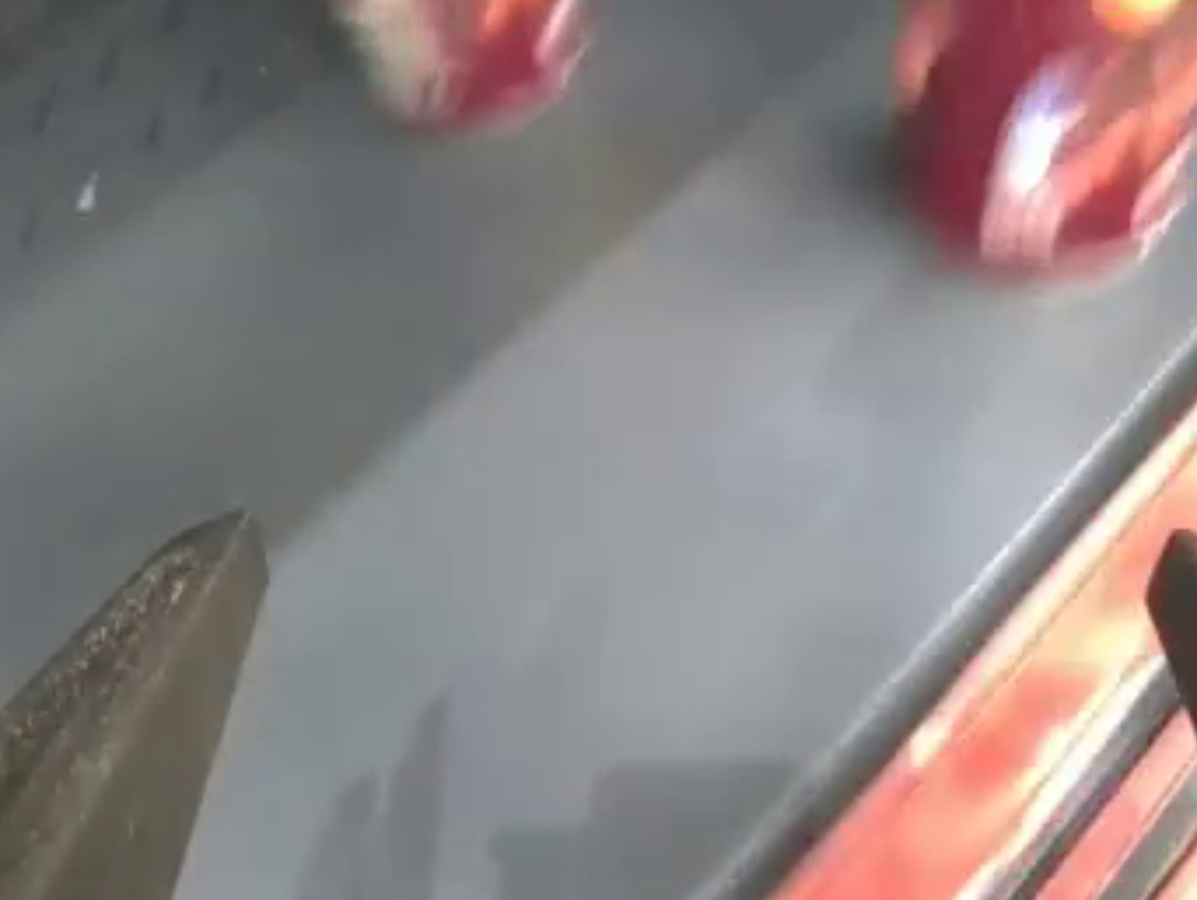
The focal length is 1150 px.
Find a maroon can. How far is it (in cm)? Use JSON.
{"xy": [470, 47], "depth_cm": 33.3}
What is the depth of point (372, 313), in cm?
30.8
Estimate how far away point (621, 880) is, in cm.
21.5
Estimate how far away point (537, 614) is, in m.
0.249
